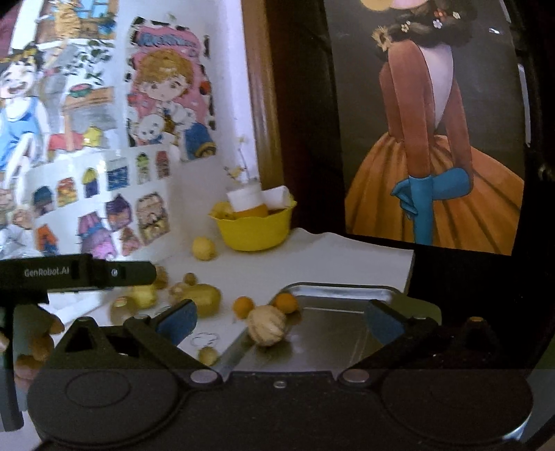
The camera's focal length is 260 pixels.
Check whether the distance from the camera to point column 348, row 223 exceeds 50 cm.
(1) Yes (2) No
1
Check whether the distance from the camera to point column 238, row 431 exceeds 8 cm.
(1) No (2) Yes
1
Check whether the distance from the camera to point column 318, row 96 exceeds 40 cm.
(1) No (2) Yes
2
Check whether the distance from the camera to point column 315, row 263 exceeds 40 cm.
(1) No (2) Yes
2
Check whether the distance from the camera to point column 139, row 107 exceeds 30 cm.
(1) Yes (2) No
1
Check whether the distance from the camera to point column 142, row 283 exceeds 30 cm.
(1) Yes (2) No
2
